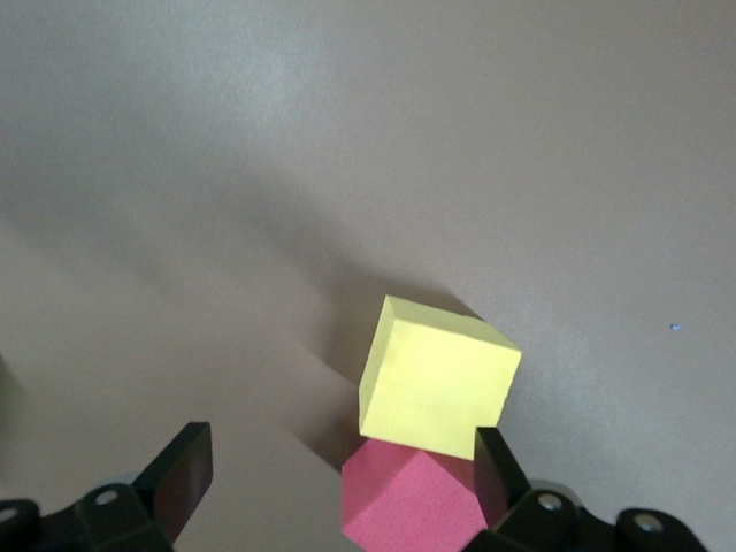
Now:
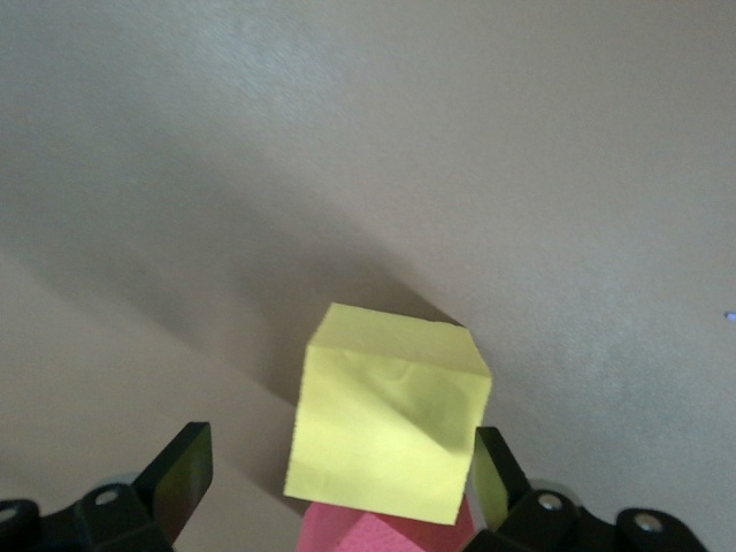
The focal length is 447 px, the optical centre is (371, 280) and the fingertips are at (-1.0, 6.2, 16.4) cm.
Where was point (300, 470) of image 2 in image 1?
[374, 415]
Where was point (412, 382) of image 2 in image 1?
[464, 351]
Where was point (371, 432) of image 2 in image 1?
[429, 388]
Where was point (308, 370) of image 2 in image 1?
[391, 335]
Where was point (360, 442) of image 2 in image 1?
[421, 395]
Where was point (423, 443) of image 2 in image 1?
[468, 398]
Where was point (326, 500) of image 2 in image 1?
[390, 439]
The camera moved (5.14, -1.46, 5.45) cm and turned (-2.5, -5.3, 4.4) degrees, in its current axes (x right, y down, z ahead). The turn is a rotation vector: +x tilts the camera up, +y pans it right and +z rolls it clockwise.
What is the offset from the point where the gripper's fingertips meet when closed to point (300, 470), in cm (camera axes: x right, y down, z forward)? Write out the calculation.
Match in image 1: (374, 415)
Lens distortion: small
Corrected for the turn = (374, 415) rotated by (2.5, 5.3, -4.4) degrees = (425, 393)
Parallax in x = 425 − 300 = 125 px
Pixels from centre = 425 − 371 = 54 px
Depth = (focal length × move right − pixels from centre × move ahead) ÷ parallax = (447 × 5.14 − 54 × 5.45) ÷ 125 = (2297.58 − 294.3) ÷ 125 = 2003.28 ÷ 125 = 16.0 cm
Right of the camera = (x − centre x) × depth ÷ focal length = (300 − 371) × 16.0 ÷ 447 = -2.5 cm
Down from the camera = (y − centre y) × depth ÷ focal length = (470 − 280) × 16.0 ÷ 447 = 6.8 cm
From the fingertips = (right, down, depth) − fingertips = (-2.5, 6.8, 16.0) − (-1.0, 6.2, 16.4) = (-1.5, 0.6, -0.4) cm
If I closed now, would that point be between the fingertips? yes
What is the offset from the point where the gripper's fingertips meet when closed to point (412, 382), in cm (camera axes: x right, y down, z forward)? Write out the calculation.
Match in image 1: (464, 351)
Lens distortion: small
Corrected for the turn = (464, 351) rotated by (2.5, 5.3, -4.4) degrees = (512, 324)
Parallax in x = 512 − 412 = 100 px
Pixels from centre = 512 − 371 = 141 px
Depth = (focal length × move right − pixels from centre × move ahead) ÷ parallax = (447 × 5.14 − 141 × 5.45) ÷ 100 = (2297.58 − 768.45) ÷ 100 = 1529.13 ÷ 100 = 15.3 cm
Right of the camera = (x − centre x) × depth ÷ focal length = (412 − 371) × 15.3 ÷ 447 = 1.4 cm
Down from the camera = (y − centre y) × depth ÷ focal length = (382 − 280) × 15.3 ÷ 447 = 3.5 cm
From the fingertips = (right, down, depth) − fingertips = (1.4, 3.5, 15.3) − (-1.0, 6.2, 16.4) = (2.4, -2.7, -1.1) cm
If I closed now, would that point be between the fingertips? no
